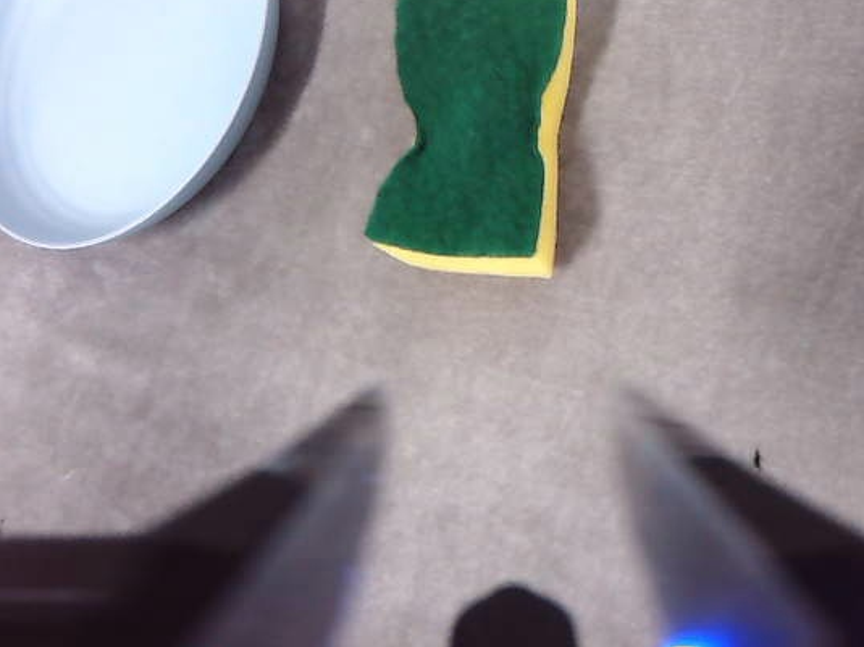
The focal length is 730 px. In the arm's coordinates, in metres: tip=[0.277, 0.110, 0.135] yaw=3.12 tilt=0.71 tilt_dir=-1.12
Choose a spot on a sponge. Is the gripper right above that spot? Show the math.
Sponge: at (465, 204)
Going straight down, the gripper lands at: (632, 421)
Error right in the image ≈ -0.047 m
Error up in the image ≈ 0.071 m
Image right, in the arm's axes = (cos(yaw), sin(yaw)) = (cos(3.12), sin(3.12)) = (-1.000, 0.022)
Image up, in the arm's axes = (-sin(yaw), cos(yaw)) = (-0.022, -1.000)
Move = error right × image right + error up × image up = -0.047 × (-1.000, 0.022) + 0.071 × (-0.022, -1.000) = (0.045, -0.072) m
Target = tip + move = (0.277, 0.110) + (0.045, -0.072) = (0.322, 0.038) m
Distance to move = √(0.045² + (-0.072)²) = 0.085 m
Lined up (within 0.02 m)? 0.085 ≥ 0.02, so no
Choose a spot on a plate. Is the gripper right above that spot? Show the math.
Plate: at (125, 36)
Going straight down, the gripper lands at: (632, 421)
Error right in the image ≈ -0.244 m
Error up in the image ≈ 0.187 m
Image right, in the arm's axes = (cos(yaw), sin(yaw)) = (cos(3.12), sin(3.12)) = (-1.000, 0.022)
Image up, in the arm's axes = (-sin(yaw), cos(yaw)) = (-0.022, -1.000)
Move = error right × image right + error up × image up = -0.244 × (-1.000, 0.022) + 0.187 × (-0.022, -1.000) = (0.240, -0.192) m
Target = tip + move = (0.277, 0.110) + (0.240, -0.192) = (0.517, -0.082) m
Distance to move = √(0.240² + (-0.192)²) = 0.307 m
Lined up (within 0.02 m)? 0.307 ≥ 0.02, so no
